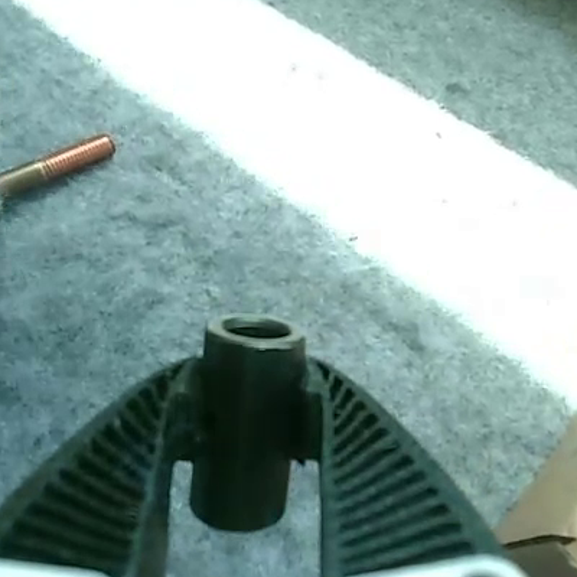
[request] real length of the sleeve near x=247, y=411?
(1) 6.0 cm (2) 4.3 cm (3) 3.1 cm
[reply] 2
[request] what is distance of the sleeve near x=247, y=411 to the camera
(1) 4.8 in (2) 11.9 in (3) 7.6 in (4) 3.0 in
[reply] 1
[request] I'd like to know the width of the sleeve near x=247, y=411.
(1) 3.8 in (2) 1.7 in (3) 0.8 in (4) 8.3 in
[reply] 3
